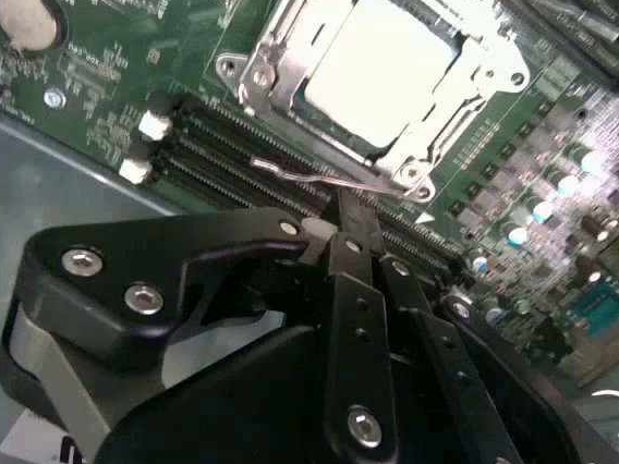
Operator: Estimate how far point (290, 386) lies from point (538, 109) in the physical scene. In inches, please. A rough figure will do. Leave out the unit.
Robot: 7
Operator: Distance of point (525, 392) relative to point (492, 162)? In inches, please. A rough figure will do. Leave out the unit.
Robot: 5
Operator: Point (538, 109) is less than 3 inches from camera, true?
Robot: No
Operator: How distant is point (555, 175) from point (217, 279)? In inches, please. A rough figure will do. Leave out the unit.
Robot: 7
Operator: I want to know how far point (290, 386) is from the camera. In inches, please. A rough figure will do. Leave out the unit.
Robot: 3
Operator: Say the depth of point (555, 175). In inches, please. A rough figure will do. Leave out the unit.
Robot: 8
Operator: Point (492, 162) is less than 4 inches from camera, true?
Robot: No
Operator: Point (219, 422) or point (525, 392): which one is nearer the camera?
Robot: point (219, 422)
